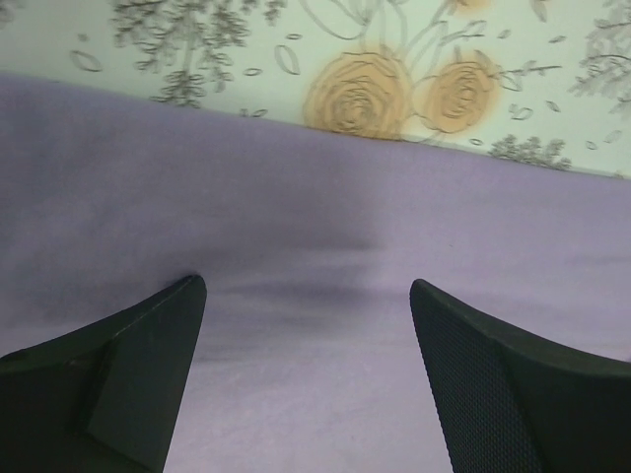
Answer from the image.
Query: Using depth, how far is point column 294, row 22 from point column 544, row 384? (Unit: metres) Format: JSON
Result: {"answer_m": 0.111}
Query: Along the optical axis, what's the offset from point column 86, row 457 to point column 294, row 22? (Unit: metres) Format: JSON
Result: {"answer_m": 0.038}
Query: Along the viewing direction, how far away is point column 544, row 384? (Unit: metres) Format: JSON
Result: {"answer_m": 0.065}
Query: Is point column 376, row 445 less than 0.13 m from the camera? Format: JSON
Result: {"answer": false}
